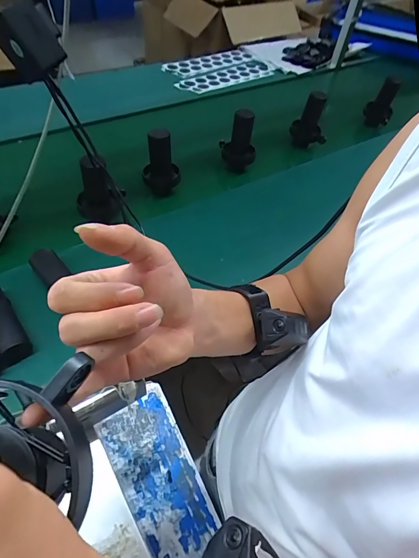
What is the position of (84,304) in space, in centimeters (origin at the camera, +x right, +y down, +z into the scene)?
(-7.2, 1.5, 19.8)

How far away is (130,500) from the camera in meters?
0.513

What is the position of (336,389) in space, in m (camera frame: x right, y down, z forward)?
(0.095, 0.083, 0.258)

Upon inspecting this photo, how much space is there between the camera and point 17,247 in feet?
2.721

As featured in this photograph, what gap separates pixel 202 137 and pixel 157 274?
112.3 centimetres

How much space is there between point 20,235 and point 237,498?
73.6 centimetres

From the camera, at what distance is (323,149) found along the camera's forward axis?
129.4cm

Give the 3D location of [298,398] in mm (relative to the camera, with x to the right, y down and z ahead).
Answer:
(79, 107, 307)

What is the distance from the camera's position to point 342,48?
1574mm

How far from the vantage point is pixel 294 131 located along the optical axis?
3.553ft

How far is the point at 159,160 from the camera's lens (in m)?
0.852

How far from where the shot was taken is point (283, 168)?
1.043m

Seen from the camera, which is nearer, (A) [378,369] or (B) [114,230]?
(B) [114,230]

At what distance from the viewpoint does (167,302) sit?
23.6cm

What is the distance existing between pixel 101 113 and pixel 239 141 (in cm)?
62.8

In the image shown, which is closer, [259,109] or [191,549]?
[191,549]

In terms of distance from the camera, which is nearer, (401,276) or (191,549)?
(401,276)

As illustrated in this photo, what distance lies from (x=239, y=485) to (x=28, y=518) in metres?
0.325

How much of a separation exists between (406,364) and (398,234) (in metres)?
0.087

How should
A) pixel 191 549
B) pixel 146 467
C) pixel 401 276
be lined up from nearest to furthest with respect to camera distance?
pixel 401 276, pixel 191 549, pixel 146 467

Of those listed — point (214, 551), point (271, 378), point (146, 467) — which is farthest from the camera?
point (146, 467)

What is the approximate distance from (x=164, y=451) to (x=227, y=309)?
36.5cm

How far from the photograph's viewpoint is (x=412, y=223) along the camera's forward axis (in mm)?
225
